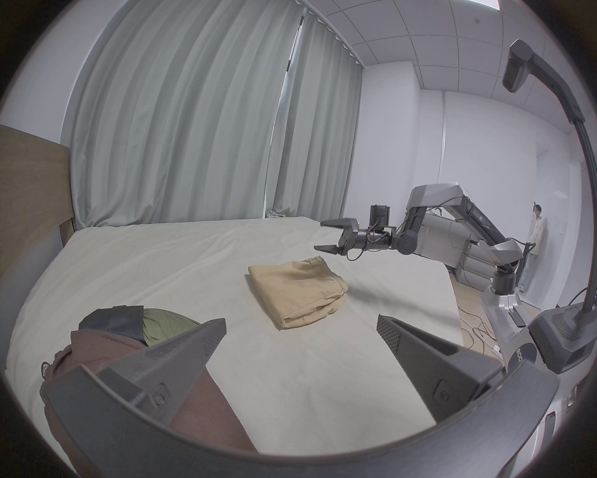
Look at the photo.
What distance is the surface at <306, 109> from the camera at in cm? Return JSON.
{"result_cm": 132}
How far back from the lens is the surface at <255, 170> in cm? Return JSON.
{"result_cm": 125}
What distance is the surface at <337, 133> from the camera at in cm? Return JSON.
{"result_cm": 175}
Please compute the straight-line distance between the surface at <213, 158> and the surface at <172, 323>. Measure in cm. Return JSON.
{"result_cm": 111}
Camera-to-surface at <213, 158> range in cm? Return JSON.
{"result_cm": 98}
